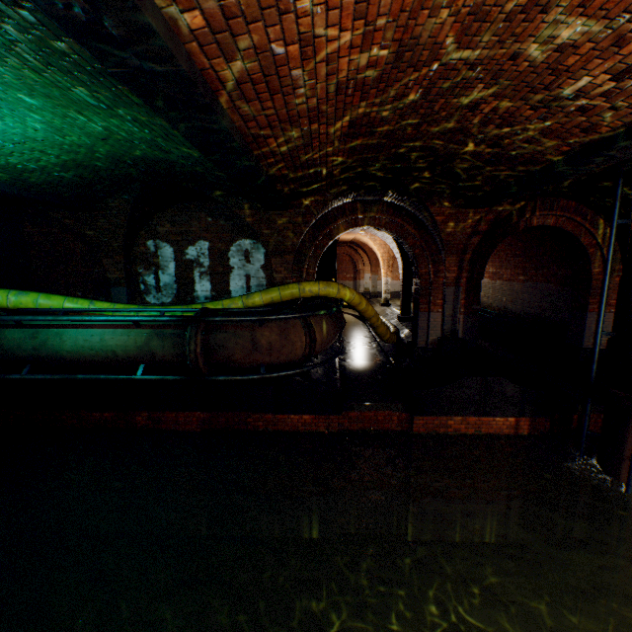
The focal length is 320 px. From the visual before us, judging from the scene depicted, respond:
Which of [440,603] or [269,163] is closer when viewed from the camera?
[269,163]

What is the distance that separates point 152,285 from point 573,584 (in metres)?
13.6

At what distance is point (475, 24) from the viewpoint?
2488mm

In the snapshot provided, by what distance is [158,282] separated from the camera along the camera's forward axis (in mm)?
9719

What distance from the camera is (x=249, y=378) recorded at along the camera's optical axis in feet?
18.5

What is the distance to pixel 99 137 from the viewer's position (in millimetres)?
4652

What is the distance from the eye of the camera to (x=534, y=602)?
23.9 ft

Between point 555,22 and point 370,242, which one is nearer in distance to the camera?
point 555,22

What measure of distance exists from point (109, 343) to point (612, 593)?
1053cm

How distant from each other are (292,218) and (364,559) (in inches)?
354

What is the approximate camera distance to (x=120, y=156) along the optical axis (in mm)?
5477

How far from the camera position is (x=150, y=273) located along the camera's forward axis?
9.68 meters

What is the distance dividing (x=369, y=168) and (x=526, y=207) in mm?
5592

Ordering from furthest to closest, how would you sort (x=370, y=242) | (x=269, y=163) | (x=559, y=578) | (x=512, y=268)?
(x=370, y=242) → (x=512, y=268) → (x=559, y=578) → (x=269, y=163)

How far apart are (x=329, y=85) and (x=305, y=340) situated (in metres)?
4.05

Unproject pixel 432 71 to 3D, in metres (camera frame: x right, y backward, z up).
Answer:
(1.14, -3.10, 2.39)

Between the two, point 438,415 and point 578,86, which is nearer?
point 578,86

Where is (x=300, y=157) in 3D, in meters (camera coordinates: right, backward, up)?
(-0.24, -4.97, 2.49)

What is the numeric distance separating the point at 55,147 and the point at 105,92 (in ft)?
9.47

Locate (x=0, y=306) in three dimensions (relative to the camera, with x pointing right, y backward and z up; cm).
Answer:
(-650, -651, 19)

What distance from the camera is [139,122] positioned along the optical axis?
12.4 ft

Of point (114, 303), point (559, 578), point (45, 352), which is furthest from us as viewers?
point (559, 578)

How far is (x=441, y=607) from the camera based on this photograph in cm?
723
